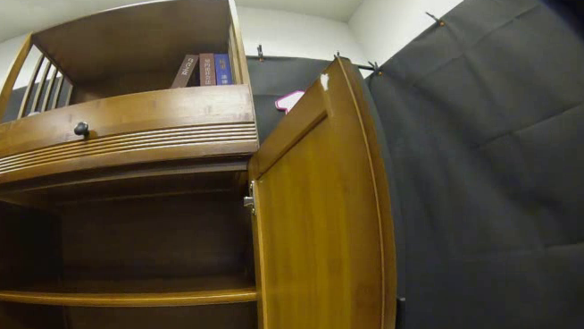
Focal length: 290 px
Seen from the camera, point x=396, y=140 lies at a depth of 51 inches.
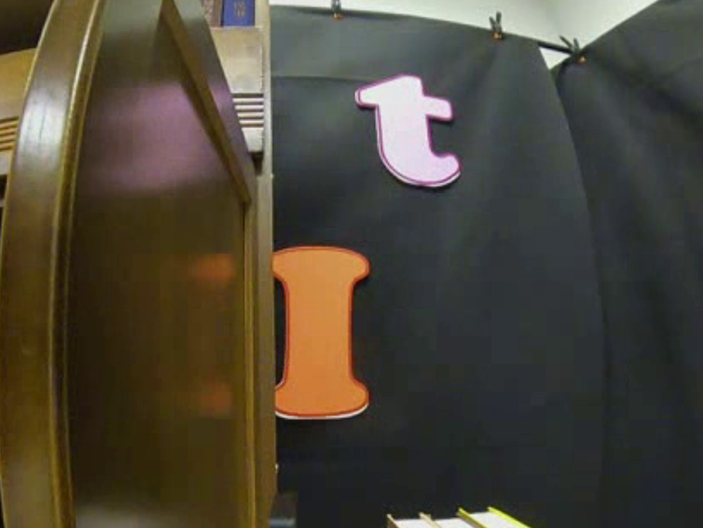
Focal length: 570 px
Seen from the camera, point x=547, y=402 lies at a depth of 40 inches.
